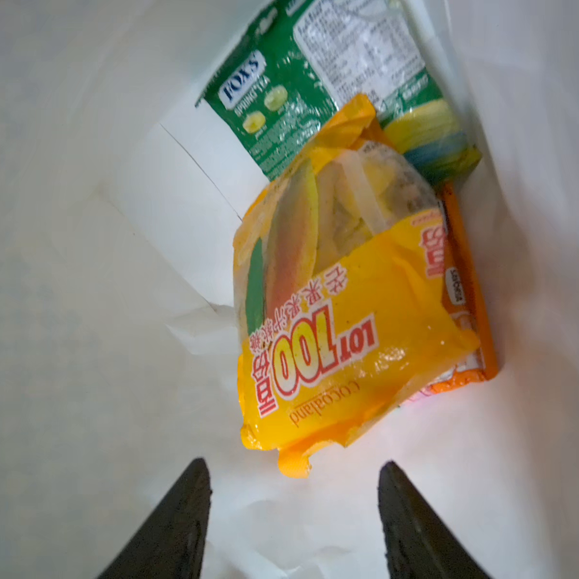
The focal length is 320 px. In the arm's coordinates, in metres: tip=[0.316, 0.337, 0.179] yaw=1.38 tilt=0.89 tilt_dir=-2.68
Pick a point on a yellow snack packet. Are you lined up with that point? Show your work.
Yellow snack packet: pixel (351, 334)
Where the gripper would land, going straight down: (370, 438)
Error right in the picture ≈ 0.000 m
Error up in the picture ≈ 0.041 m
Picture right, in the arm's axes = (cos(yaw), sin(yaw)) = (cos(1.38), sin(1.38)) = (0.190, 0.982)
Picture up, in the arm's axes = (-sin(yaw), cos(yaw)) = (-0.982, 0.190)
Move = error right × picture right + error up × picture up = 0.000 × (0.190, 0.982) + 0.041 × (-0.982, 0.190) = (-0.040, 0.008) m
New position = tip + move = (0.316, 0.337) + (-0.040, 0.008) = (0.276, 0.345) m
Length of the move = √((-0.040)² + 0.008²) = 0.041 m
Lined up (within 0.02 m)? 0.041 ≥ 0.02, so no
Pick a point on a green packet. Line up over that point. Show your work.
Green packet: pixel (315, 53)
Where the gripper would land, going straight down: (370, 438)
Error right in the picture ≈ -0.021 m
Error up in the picture ≈ 0.194 m
Picture right, in the arm's axes = (cos(yaw), sin(yaw)) = (cos(1.38), sin(1.38)) = (0.190, 0.982)
Picture up, in the arm's axes = (-sin(yaw), cos(yaw)) = (-0.982, 0.190)
Move = error right × picture right + error up × picture up = -0.021 × (0.190, 0.982) + 0.194 × (-0.982, 0.190) = (-0.194, 0.016) m
New position = tip + move = (0.316, 0.337) + (-0.194, 0.016) = (0.122, 0.353) m
Length of the move = √((-0.194)² + 0.016²) = 0.195 m
Lined up to begin with (within 0.02 m)? 0.195 ≥ 0.02, so no
